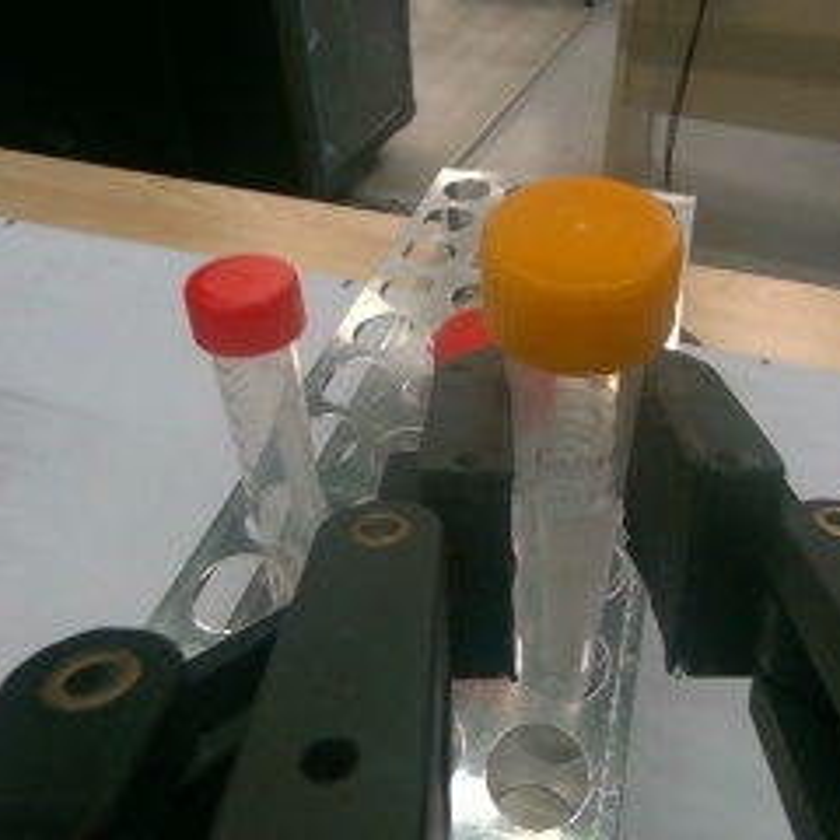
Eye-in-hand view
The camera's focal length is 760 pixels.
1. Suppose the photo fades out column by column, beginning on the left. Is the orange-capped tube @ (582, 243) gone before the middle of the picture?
no
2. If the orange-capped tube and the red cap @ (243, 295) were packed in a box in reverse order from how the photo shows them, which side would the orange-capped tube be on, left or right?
left
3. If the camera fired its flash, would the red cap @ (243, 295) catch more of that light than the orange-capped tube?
no
